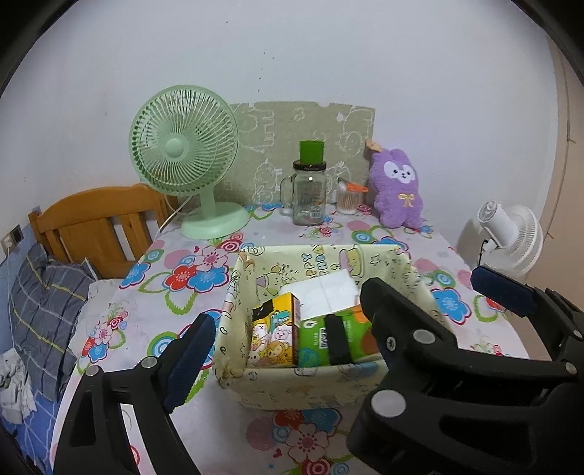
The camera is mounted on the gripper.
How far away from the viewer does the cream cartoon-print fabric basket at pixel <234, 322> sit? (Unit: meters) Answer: 0.182 m
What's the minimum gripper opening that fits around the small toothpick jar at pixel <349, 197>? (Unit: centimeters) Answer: 7.2 cm
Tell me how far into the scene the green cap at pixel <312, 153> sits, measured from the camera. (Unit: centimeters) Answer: 42.5 cm
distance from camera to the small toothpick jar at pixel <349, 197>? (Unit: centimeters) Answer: 53.3 cm
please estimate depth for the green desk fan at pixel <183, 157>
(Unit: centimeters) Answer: 32.1 cm
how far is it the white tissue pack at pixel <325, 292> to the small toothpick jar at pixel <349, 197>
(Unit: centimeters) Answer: 36.1 cm
